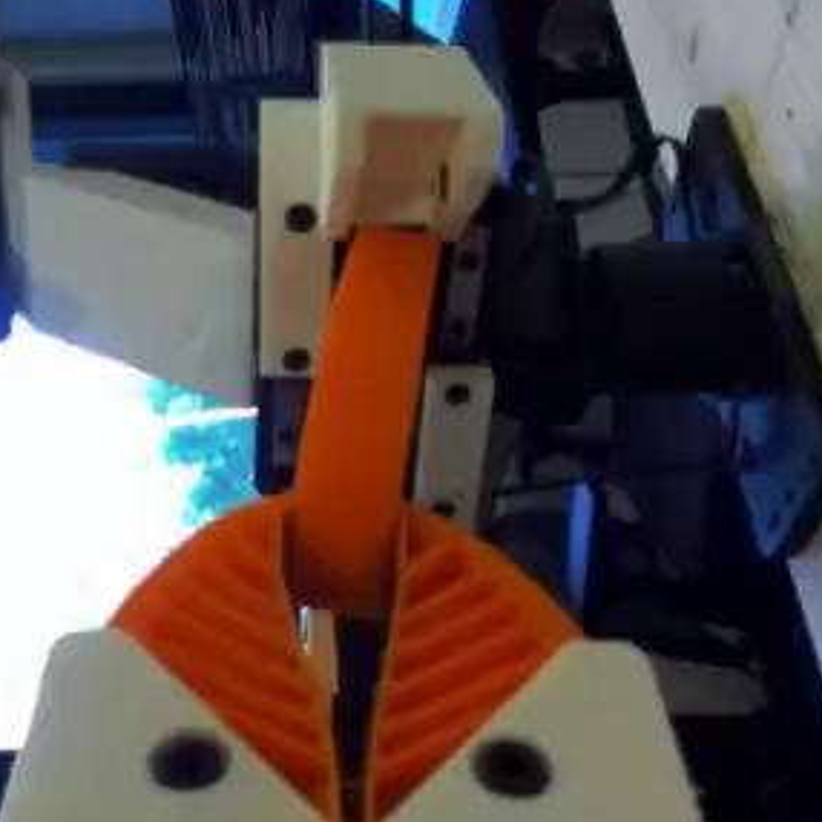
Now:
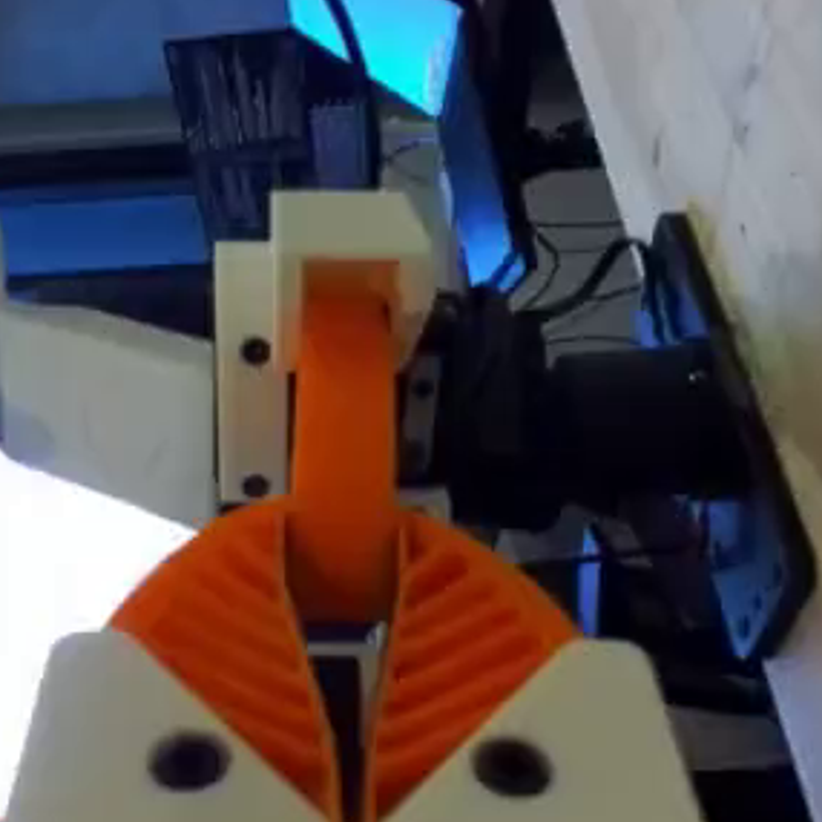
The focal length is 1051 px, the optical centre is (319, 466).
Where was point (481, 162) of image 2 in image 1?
[497, 81]
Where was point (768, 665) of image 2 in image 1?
[794, 563]
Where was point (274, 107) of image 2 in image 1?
[276, 38]
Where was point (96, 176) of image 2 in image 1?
[89, 108]
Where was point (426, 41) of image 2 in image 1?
out of view
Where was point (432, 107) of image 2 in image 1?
[442, 32]
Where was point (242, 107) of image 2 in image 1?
[244, 37]
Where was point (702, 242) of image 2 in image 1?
[742, 134]
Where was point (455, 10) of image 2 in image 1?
out of view
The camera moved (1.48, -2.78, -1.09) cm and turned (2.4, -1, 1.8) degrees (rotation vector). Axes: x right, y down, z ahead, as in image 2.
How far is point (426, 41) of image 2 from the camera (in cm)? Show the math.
In image 1: out of view, so can't triangulate
Depth by eye ≈ 103.9 cm
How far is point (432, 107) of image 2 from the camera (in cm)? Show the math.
In image 1: (442, 32)
Lens distortion: small
Corrected for the turn = (442, 32) rotated by (-2.4, 1, -1.8) degrees = (446, 78)
Shift in y = 78 - 107 = -29 px
Pixels from centre = 78 - 466 = -388 px
Depth = (focal length × move down - pixels from centre × move ahead) / shift = (1051 × (-2.78) - (-388) × (-1.09)) / (-29) = (-2921.78 - 422.92) / (-29) = -3344.7 / (-29) = 115.3 cm
